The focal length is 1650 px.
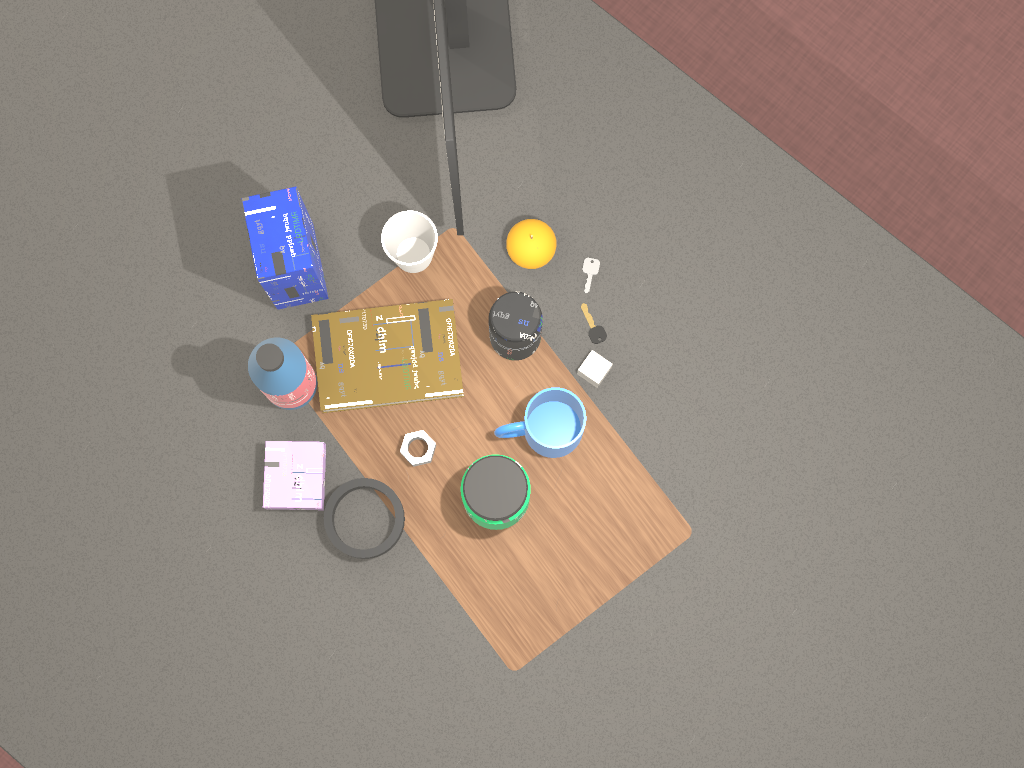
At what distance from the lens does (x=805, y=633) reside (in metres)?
1.983

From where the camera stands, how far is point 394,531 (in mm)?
1979

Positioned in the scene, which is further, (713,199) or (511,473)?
(713,199)

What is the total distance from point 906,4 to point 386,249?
1.460 m

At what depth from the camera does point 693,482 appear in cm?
201.3

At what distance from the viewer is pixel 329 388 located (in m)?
2.010

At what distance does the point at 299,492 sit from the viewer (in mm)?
1983

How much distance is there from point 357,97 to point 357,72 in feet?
0.109

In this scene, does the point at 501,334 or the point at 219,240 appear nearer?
the point at 501,334

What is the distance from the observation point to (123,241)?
206.3cm

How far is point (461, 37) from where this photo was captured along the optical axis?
205.9cm

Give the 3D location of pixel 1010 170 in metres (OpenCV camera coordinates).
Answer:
(0.895, -0.383, 2.968)

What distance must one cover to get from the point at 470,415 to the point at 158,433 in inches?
15.06

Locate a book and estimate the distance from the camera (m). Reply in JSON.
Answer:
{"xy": [387, 356], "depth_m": 2.016}

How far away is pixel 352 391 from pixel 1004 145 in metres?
1.515

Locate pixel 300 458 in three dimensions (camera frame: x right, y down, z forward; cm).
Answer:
(-25.5, 9.0, 199.0)

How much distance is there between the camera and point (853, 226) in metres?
2.066
